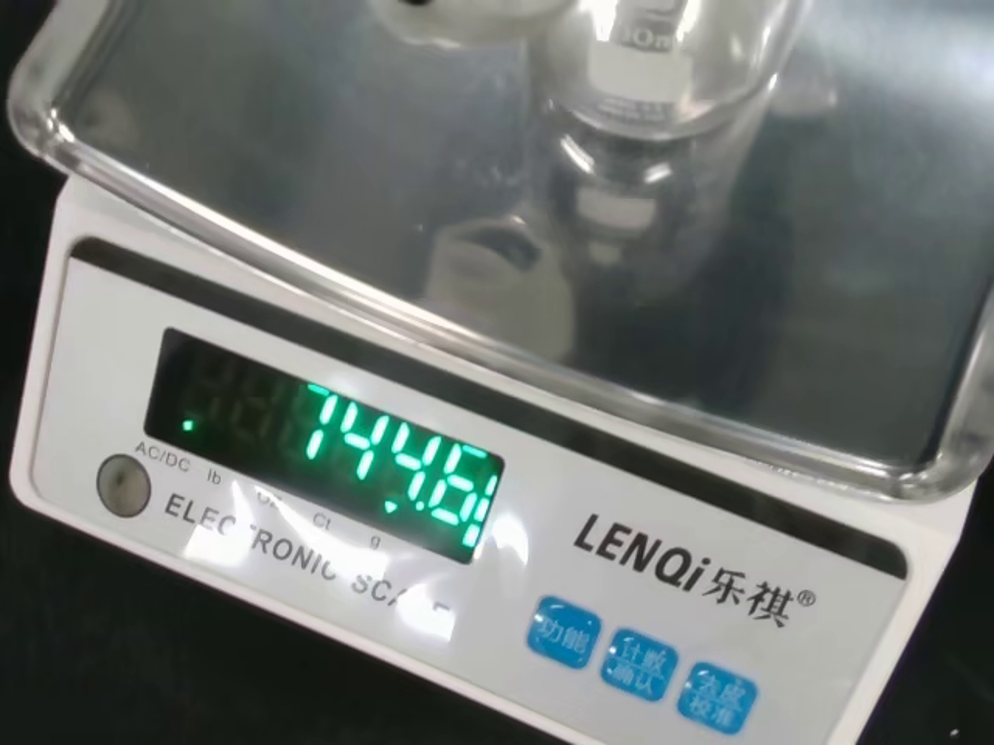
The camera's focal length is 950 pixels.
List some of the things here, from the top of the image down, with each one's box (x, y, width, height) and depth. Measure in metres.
1. white electronic scale: [9, 0, 985, 745], 0.191 m
2. clear glass beaker: [530, 0, 279, 141], 0.182 m

